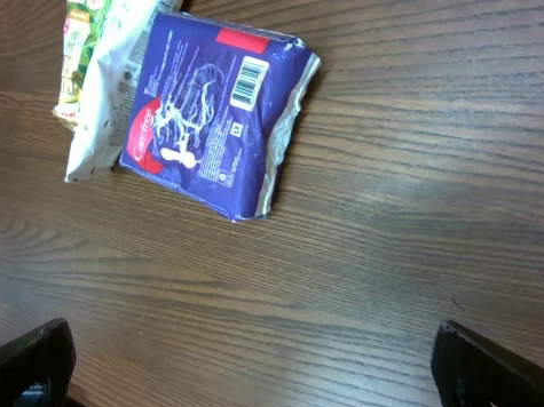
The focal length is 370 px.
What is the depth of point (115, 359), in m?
0.410
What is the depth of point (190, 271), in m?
0.350
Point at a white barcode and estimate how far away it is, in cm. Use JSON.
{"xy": [252, 70], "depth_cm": 24.1}
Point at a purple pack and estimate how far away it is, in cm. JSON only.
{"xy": [227, 73], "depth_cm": 24.8}
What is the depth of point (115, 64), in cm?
31.7
